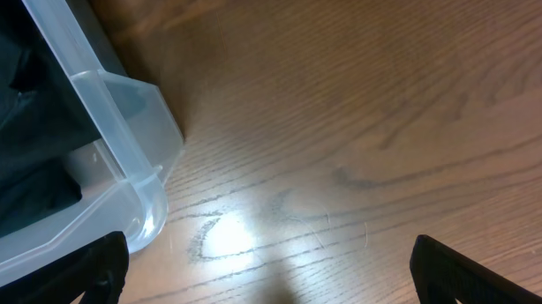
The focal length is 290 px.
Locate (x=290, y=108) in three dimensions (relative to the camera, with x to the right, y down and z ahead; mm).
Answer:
(18, -40, 268)

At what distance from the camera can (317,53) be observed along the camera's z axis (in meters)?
0.257

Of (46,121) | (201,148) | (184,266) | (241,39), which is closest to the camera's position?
(46,121)

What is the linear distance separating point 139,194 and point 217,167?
13.7cm

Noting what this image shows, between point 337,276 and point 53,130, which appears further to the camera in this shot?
point 337,276

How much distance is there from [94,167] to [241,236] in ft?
0.521

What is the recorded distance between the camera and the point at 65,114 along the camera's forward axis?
198 mm

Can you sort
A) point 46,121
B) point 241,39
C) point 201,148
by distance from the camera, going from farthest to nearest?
1. point 201,148
2. point 241,39
3. point 46,121

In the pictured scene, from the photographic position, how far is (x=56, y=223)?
28.3 cm

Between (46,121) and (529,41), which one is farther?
(529,41)

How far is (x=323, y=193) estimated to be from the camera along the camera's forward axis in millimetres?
290

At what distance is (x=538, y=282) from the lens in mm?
329

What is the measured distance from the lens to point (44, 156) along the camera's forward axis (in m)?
0.208

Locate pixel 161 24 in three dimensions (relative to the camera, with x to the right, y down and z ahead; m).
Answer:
(-0.094, -0.111, 0.245)

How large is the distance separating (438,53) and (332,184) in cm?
15.6

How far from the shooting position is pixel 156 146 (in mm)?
269

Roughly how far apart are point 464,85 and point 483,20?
57 millimetres

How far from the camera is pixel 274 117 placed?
0.883ft

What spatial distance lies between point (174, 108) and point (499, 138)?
31.8 cm

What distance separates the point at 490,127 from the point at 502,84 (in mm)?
42

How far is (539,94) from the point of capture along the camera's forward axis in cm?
27.5

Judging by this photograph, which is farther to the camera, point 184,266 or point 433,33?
point 184,266

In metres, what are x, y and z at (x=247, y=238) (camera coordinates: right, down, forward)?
(-0.024, 0.090, 0.298)
